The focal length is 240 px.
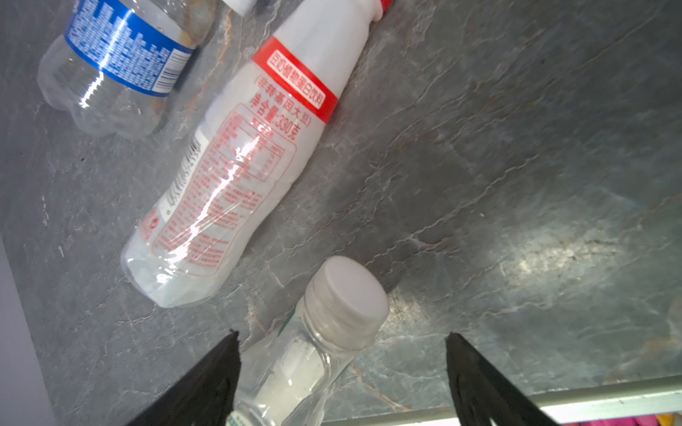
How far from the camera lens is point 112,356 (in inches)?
10.73

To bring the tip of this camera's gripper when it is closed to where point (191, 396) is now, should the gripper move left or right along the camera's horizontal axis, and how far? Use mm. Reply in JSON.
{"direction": "left", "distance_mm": 40}

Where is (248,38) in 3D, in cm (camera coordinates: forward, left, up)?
(16.8, 6.8, 11.0)

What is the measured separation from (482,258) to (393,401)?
0.10 metres

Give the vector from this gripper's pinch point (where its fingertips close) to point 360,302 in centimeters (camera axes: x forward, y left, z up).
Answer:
(1.4, -0.8, 0.9)

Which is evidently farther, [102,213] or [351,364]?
[102,213]

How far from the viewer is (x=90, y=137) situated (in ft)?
0.83

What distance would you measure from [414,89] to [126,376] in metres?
0.39

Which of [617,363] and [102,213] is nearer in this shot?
[617,363]

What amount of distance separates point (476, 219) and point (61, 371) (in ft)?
1.77

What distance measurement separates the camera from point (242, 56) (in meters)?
0.17

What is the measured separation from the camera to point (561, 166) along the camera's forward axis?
0.358 ft

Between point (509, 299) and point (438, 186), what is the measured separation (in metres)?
0.06

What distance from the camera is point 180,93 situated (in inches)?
7.83

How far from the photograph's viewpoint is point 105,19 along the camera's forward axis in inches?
5.44

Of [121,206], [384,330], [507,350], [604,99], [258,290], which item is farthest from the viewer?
[121,206]

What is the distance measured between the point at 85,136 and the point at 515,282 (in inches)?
15.86

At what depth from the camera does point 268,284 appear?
0.587 ft

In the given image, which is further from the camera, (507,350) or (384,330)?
(384,330)

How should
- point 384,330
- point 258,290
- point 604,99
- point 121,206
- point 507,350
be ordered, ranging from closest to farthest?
point 604,99
point 507,350
point 384,330
point 258,290
point 121,206

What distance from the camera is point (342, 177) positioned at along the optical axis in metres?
0.15

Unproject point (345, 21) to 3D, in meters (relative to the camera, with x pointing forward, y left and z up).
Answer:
(0.113, 0.000, 0.081)

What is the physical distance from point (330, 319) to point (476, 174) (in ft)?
0.32

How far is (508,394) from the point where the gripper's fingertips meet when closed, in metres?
0.05

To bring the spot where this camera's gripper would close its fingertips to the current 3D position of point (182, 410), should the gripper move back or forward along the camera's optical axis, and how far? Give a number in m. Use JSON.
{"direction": "back", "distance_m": 0.033}

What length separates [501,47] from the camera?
0.373ft

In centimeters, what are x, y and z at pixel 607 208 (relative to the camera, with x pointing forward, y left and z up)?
(10.4, -11.5, -0.1)
